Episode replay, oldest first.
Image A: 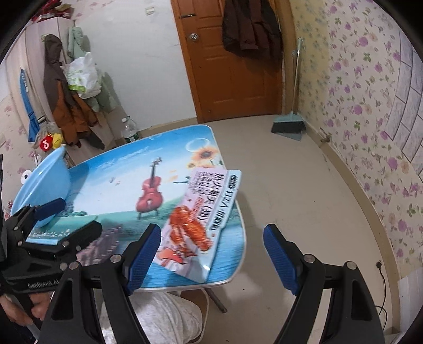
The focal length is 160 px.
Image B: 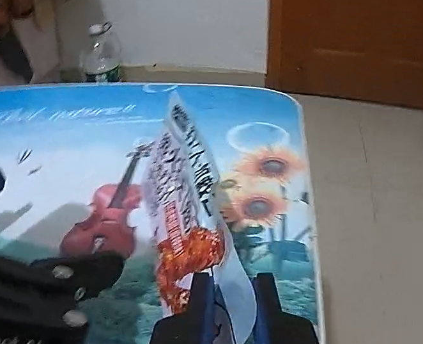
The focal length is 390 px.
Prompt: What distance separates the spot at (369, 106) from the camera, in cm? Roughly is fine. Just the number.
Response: 155

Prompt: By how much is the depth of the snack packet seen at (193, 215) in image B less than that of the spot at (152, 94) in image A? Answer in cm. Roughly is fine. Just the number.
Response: 120

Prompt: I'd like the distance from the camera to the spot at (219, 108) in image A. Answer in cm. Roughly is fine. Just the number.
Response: 152

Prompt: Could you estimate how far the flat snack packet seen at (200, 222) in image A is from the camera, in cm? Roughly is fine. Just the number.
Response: 19

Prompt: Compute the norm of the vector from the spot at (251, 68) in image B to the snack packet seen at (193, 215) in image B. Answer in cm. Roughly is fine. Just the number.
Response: 158

